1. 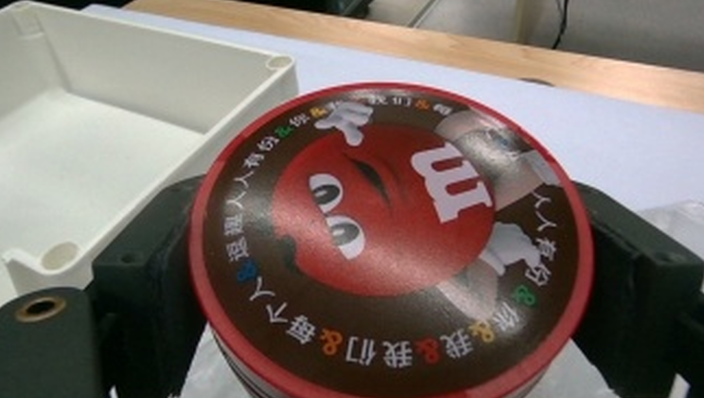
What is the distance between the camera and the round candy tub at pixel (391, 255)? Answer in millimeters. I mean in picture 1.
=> 73 millimeters
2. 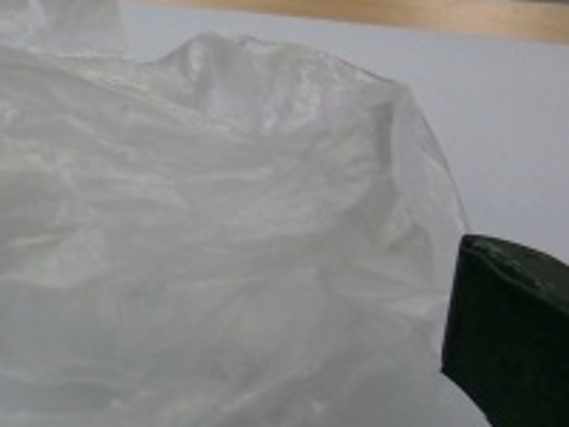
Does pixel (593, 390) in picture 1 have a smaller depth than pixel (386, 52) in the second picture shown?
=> yes
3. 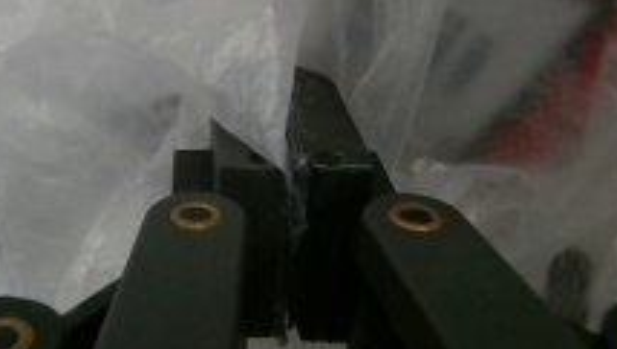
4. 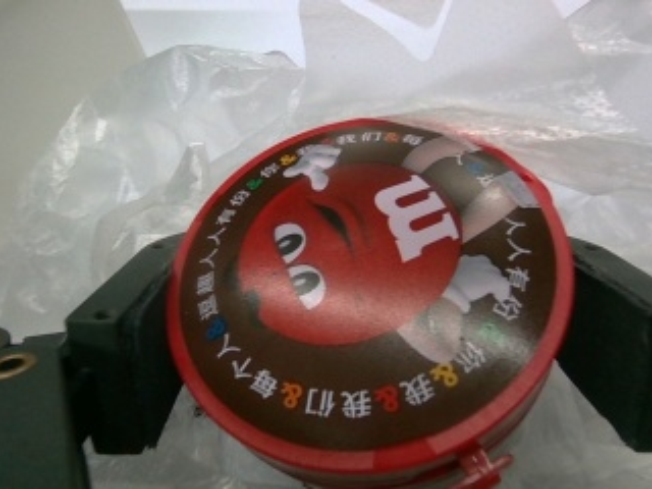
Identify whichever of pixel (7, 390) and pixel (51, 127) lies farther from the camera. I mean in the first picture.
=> pixel (51, 127)
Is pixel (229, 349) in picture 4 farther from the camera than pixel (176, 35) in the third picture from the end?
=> no
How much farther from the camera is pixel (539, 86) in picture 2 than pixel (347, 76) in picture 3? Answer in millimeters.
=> 228 millimeters
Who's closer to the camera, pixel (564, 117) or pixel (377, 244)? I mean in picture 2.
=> pixel (377, 244)
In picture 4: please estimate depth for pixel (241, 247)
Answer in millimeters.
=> 81 millimeters
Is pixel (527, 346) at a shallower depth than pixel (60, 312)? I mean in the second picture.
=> yes
